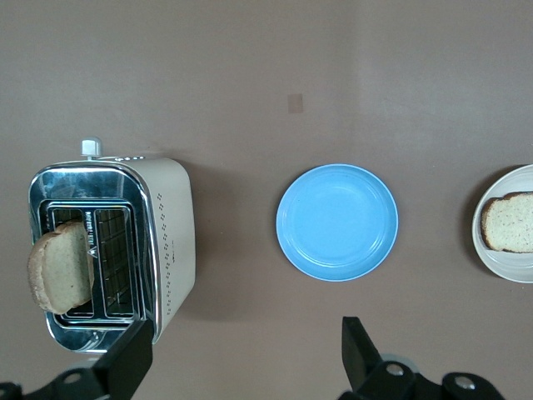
To grasp the toaster at (x=132, y=202), the jaws have to slide left.
To land the fingertips on the blue plate at (x=337, y=212), translate the gripper twelve centimetres to the right, one centimetre up and thirty-eight centimetres forward.
Seen from the wrist camera, the slice at (x=60, y=262) is offset from the fingertips by twenty-three centimetres to the left.
